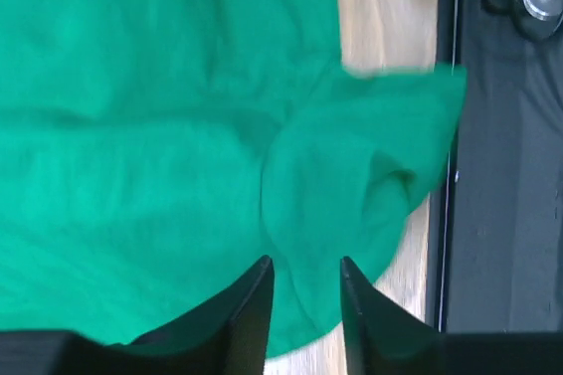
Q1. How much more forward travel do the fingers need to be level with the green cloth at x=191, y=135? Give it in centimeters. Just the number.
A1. 10.0

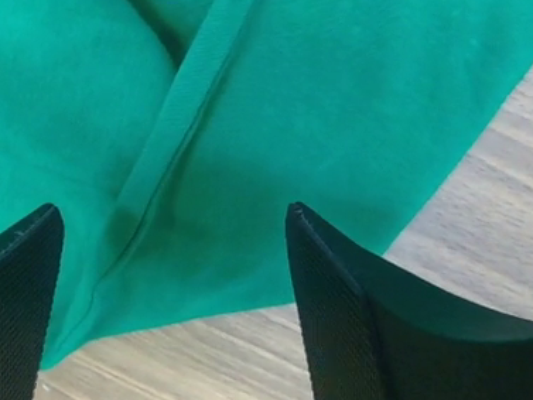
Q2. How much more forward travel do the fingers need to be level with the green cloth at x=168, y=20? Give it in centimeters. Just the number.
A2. 4.6

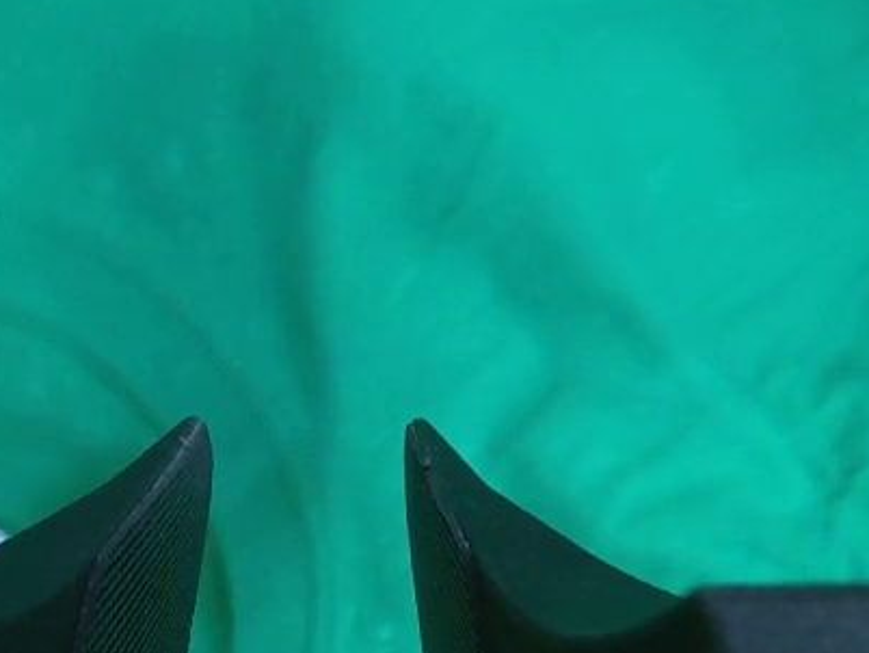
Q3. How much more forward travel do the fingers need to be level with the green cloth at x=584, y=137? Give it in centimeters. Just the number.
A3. 9.9

